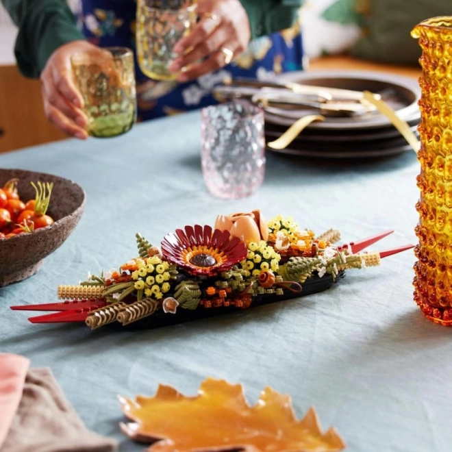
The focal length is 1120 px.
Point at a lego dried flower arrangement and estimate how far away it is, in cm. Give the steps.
Position in the image: (211, 273)
Endpoints: (17, 309), (411, 246)
Apparent size = sqrt((411 - 17)^2 + (309 - 246)^2) = 399 px
Actual size: about 36.8 cm
Distance = focal length * actual size / apparent size = 1120 * 36.8 / 399 = 103.3 cm
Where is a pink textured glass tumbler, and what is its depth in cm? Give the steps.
Position in the image: (233, 148)
Endpoints: (231, 102), (233, 197)
Apparent size = sqrt((233 - 231)^2 + (197 - 102)^2) = 95 px
Actual size: about 11.1 cm
Distance = focal length * actual size / apparent size = 1120 * 11.1 / 95 = 130.9 cm
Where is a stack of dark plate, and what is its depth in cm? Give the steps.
Position in the image: (353, 126)
Endpoints: (265, 130), (418, 108)
Apparent size = sqrt((418 - 265)^2 + (130 - 108)^2) = 155 px
Actual size: about 19.2 cm
Distance = focal length * actual size / apparent size = 1120 * 19.2 / 155 = 138.7 cm
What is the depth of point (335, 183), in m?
1.341
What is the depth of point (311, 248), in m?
1.066
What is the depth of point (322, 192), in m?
1.310
